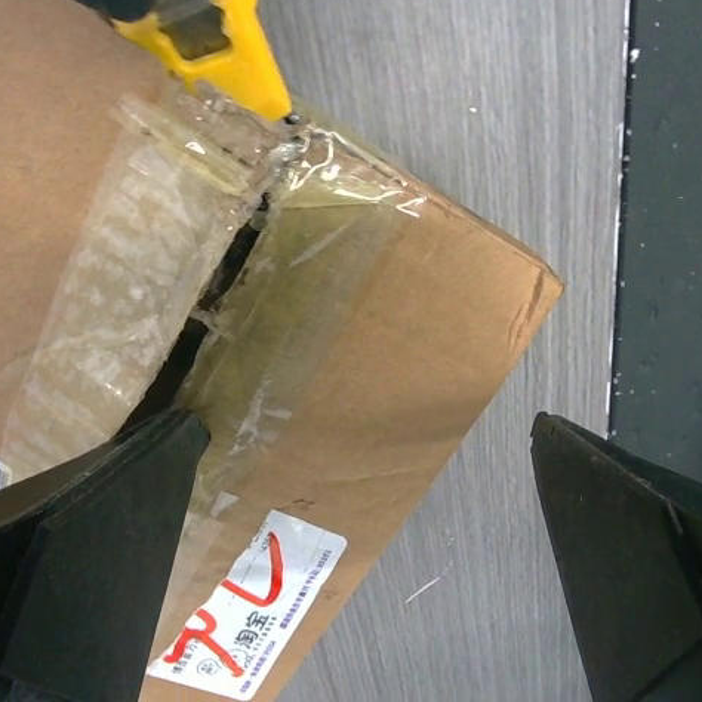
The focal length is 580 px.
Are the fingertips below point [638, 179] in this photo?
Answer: yes
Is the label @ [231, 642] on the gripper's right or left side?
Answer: left
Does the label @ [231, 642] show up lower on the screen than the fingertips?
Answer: yes
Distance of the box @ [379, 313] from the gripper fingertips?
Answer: 0.030 meters
